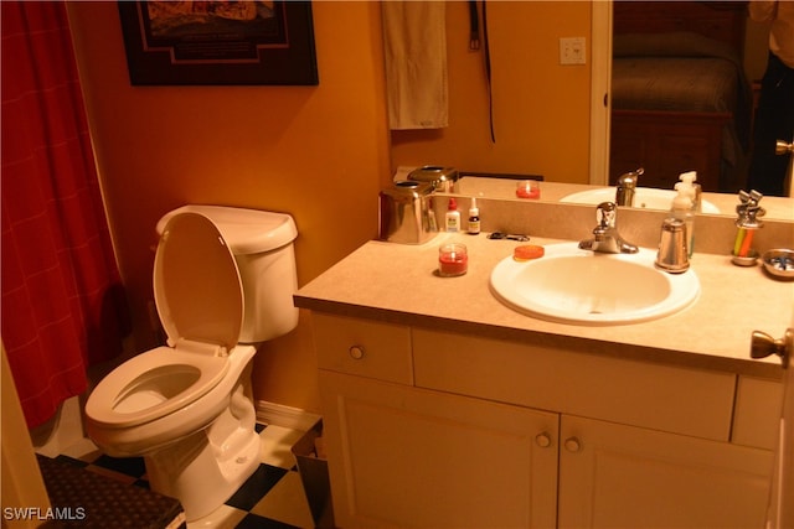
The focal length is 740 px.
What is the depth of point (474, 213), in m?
2.00
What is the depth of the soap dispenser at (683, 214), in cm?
177.8
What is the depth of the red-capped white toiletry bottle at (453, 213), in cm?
202.3
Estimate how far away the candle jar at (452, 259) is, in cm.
174.8
